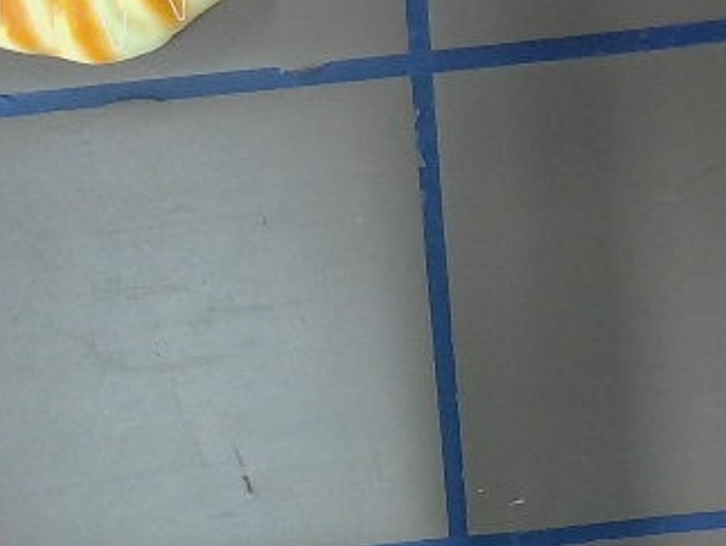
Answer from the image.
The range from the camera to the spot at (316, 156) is 48.9 cm.
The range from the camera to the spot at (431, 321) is 50.4 cm.
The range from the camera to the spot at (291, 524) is 52.3 cm.
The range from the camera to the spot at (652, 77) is 48.5 cm.
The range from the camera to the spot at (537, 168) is 49.1 cm.
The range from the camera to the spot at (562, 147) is 49.0 cm.
